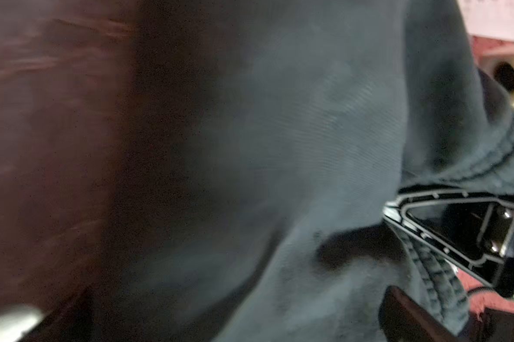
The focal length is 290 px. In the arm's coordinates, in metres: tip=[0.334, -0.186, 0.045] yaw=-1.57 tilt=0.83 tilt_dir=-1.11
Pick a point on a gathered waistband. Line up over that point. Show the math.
Gathered waistband: pixel (499, 158)
Where the gripper would land: (172, 262)
Gap right in the picture ≈ 0.125 m
Gap up in the picture ≈ 0.035 m
Picture right, in the arm's axes = (cos(yaw), sin(yaw)) = (cos(-1.57), sin(-1.57)) = (0.001, -1.000)
Picture up, in the arm's axes = (-sin(yaw), cos(yaw)) = (1.000, 0.001)
Move = gap right × picture right + gap up × picture up = 0.125 × (0.001, -1.000) + 0.035 × (1.000, 0.001) = (0.035, -0.125) m
New position = tip + move = (0.334, -0.186) + (0.035, -0.125) = (0.369, -0.311) m
Distance to move = √(0.035² + (-0.125)²) = 0.130 m
Already lined up (within 0.02 m)? 0.130 ≥ 0.02, so no
